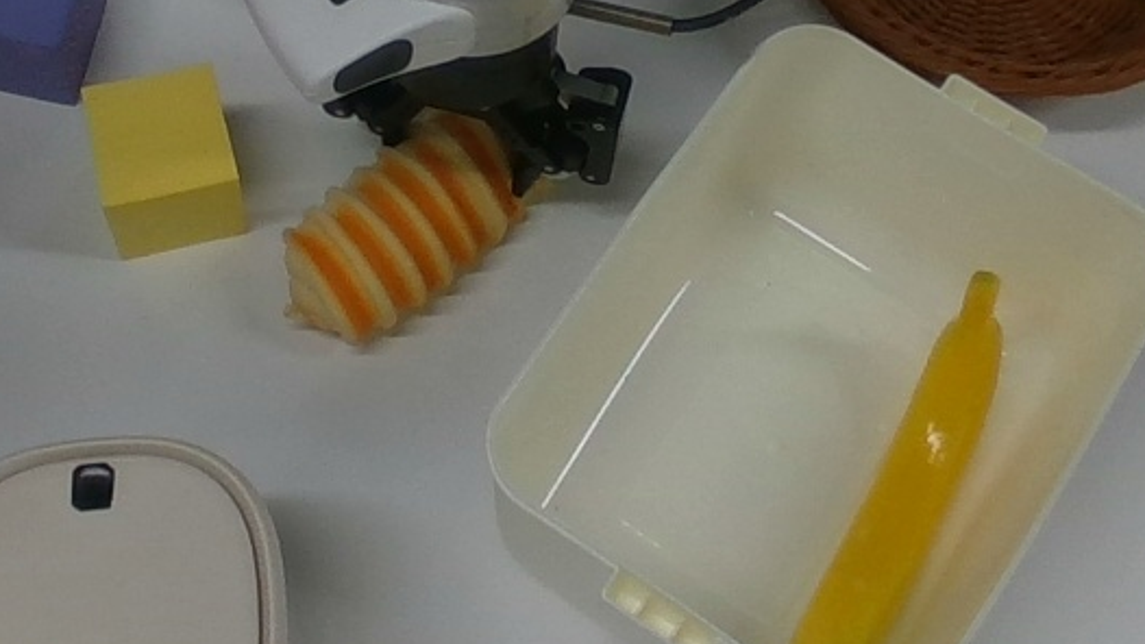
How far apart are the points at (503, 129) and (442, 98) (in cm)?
5.8
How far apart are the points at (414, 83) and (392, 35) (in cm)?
7.9
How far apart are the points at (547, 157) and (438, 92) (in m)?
0.096
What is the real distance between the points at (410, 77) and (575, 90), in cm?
7.7
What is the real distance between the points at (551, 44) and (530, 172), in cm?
11.2
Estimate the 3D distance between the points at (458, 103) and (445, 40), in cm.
6.9
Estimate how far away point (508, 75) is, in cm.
75.6
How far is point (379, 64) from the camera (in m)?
0.706
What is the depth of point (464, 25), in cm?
69.7
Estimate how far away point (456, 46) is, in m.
0.711
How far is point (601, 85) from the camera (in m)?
0.807
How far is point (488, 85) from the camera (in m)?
0.759
